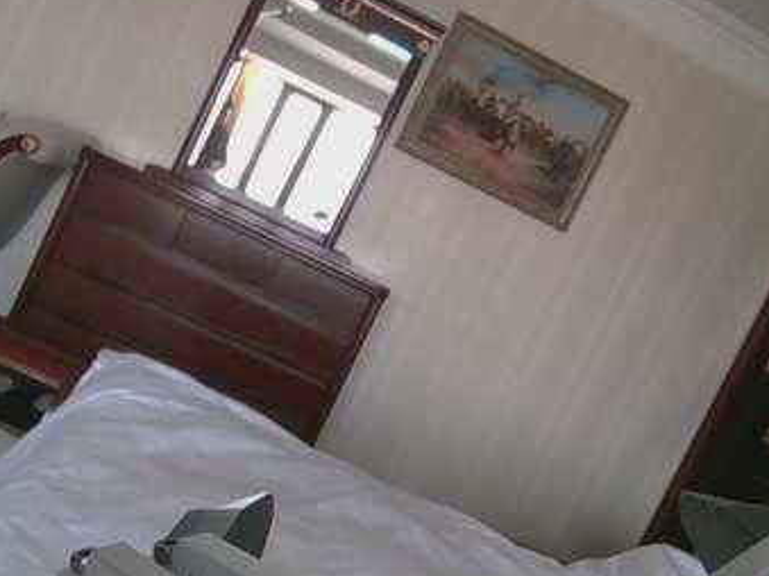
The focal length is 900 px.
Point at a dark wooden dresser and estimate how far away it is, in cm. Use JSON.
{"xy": [150, 266], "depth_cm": 297.6}
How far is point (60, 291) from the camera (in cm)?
295.1
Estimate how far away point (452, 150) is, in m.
3.482
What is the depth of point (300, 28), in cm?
331.6
